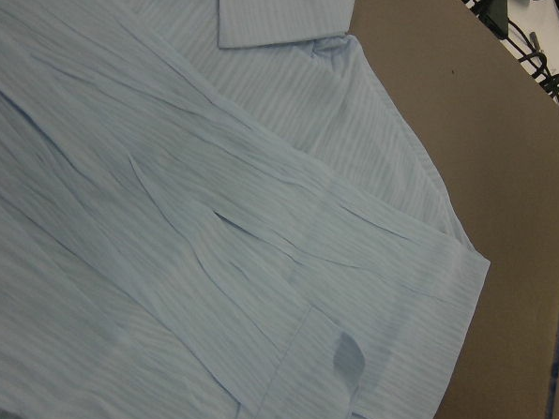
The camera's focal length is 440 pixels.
Between the spot at pixel x=112, y=157 and the spot at pixel x=512, y=333, what's closest to the camera?
=> It's the spot at pixel x=112, y=157.
i need the depth for the spot at pixel x=154, y=415
=> It's about 21.6 cm away.
46 cm: is the spot at pixel x=510, y=413 farther than that from the camera? Write 1 for yes and 0 for no.
=> 0
How far from the camera would you say the spot at pixel x=106, y=277 is?
=> I'd say 21.7 cm.
What's the distance to the spot at pixel x=234, y=66 from the camera position?
=> That's 27.7 cm.
Tell me the distance from the viewpoint to the spot at pixel x=96, y=202.
=> About 22.1 cm.
Please compute the straight-line distance between the spot at pixel x=234, y=66 and the spot at pixel x=112, y=157.
=> Somewhere around 10.0 cm.
How far off is the spot at pixel x=106, y=277 from the spot at pixel x=510, y=413?
=> About 33.3 cm, straight-line.
